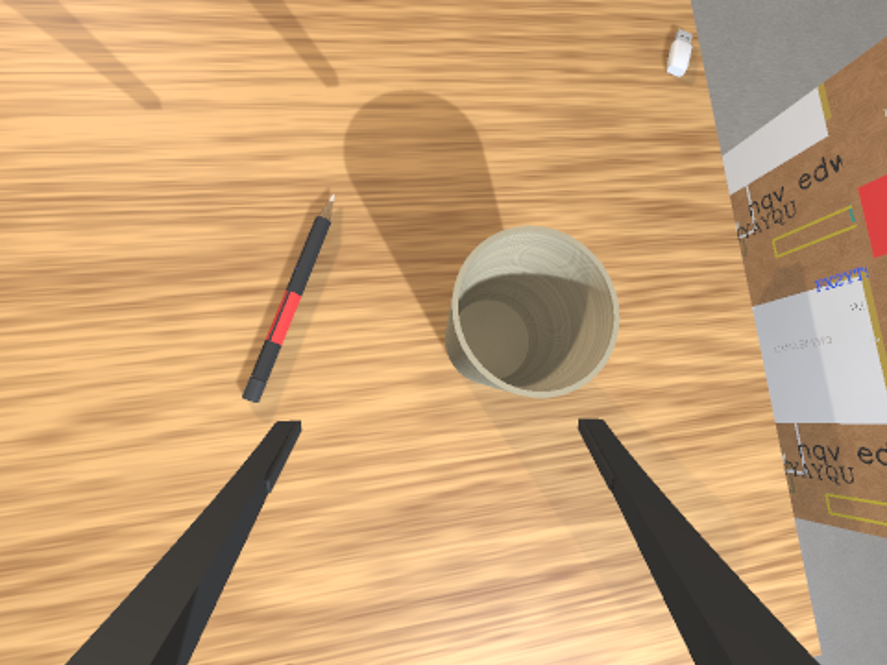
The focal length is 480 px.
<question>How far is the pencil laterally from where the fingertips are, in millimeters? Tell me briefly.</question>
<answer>94mm to the left, roughly.</answer>
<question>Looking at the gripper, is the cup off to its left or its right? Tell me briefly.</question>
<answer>Right, that's it.</answer>
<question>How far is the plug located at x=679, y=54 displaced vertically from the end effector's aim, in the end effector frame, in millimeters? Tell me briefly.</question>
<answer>Roughly 161mm up.</answer>
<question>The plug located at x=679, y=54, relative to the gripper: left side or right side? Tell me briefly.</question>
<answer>Going by the photo, right.</answer>
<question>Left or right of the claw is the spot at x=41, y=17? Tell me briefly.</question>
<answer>left</answer>
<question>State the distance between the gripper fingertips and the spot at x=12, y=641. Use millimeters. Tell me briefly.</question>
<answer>Around 286mm, I'd say.</answer>
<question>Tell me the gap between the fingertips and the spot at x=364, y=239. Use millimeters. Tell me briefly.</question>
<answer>Roughly 198mm.</answer>
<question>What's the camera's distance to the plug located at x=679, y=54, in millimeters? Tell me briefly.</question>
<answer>The plug located at x=679, y=54 sits about 380mm away.</answer>
